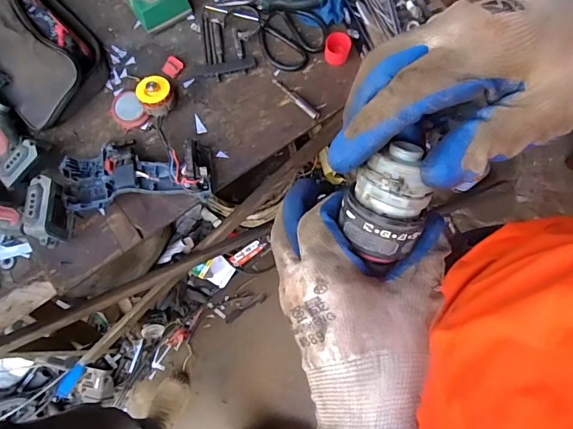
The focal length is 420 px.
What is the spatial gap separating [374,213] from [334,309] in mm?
56

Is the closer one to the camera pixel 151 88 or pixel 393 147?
pixel 393 147

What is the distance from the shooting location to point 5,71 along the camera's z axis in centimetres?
55.5

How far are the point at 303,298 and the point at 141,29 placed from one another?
563 mm

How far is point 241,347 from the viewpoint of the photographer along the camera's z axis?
1318 mm

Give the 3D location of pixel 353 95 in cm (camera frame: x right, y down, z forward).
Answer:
(3.7, -6.5, 23.2)

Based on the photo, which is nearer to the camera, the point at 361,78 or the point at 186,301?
the point at 361,78

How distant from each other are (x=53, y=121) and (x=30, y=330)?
0.361 meters

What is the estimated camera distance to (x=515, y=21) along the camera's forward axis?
188 mm

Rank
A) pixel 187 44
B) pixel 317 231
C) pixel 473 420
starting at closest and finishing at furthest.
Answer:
pixel 317 231 < pixel 473 420 < pixel 187 44

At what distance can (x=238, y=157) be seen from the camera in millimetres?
596

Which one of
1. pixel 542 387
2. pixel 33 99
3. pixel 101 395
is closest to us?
pixel 542 387

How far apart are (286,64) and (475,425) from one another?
0.517 meters

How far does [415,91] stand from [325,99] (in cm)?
43.8

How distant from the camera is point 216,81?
618 mm

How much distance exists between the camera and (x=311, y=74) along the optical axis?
0.630m

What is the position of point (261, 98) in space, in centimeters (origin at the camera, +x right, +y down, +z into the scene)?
(-3.7, -17.0, 62.0)

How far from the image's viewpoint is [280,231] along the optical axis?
268mm

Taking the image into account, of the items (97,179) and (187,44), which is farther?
(187,44)

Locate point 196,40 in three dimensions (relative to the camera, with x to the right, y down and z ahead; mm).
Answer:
(-134, -259, 631)

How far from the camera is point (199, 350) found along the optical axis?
1389 mm

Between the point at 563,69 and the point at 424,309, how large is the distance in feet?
0.434

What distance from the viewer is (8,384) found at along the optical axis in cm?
118.4
